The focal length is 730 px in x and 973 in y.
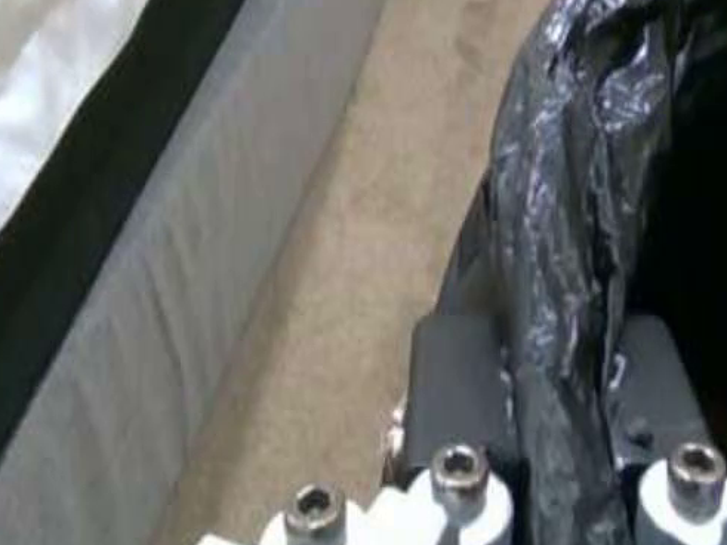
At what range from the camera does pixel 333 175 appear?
34.29 inches

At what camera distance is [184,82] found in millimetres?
600

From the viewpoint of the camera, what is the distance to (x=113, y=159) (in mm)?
505

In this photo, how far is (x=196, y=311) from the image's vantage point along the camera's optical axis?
61.5 centimetres

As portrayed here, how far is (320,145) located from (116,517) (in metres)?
0.441

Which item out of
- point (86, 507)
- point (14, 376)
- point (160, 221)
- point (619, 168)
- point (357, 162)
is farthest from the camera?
point (357, 162)

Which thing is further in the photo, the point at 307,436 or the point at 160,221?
the point at 307,436

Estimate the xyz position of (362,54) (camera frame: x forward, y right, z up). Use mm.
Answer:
(1019, 3, 228)

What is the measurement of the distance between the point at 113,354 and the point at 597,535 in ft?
1.520

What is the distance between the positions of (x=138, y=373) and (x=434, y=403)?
0.467 metres

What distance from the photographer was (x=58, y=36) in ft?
1.223

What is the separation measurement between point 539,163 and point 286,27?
66.5 cm

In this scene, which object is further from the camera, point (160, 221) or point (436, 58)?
point (436, 58)

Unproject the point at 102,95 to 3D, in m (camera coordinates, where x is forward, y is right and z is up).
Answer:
(0.489, -0.163, 0.085)

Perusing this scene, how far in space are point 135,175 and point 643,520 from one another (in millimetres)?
492

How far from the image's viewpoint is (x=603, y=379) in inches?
3.90

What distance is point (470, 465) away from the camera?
94 mm

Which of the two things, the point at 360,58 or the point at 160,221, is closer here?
the point at 160,221

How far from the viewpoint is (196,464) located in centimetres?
63.6

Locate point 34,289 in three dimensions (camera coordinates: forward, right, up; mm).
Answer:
(437, -183, -7)

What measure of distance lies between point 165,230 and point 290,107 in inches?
10.06

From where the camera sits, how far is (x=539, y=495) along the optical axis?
91mm

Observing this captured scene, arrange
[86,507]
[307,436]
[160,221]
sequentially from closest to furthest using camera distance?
[86,507], [160,221], [307,436]
